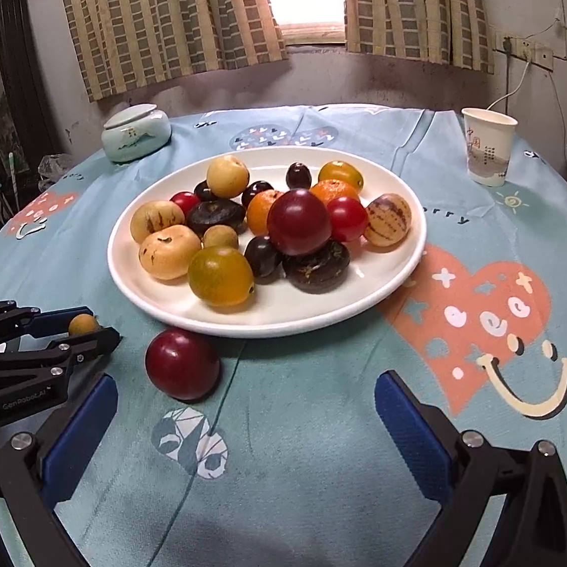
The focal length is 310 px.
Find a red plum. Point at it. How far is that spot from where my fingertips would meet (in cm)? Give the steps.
Where the fingertips would meet: at (250, 371), depth ≈ 12.9 cm
Red plum: at (182, 364), depth ≈ 15.0 cm
Ahead = object depth − fingertip depth = 15.0 − 12.9 = 2.1 cm
Right of the fingertips ≈ -3.4 cm
Down from the fingertips ≈ 0.3 cm
Straight-line distance = √(ahead² + right² + down²) = √(2.1² + (-3.4)² + 0.3²) = 4.0 cm
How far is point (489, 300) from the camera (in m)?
0.165
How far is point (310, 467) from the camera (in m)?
0.126
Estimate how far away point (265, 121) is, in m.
0.490
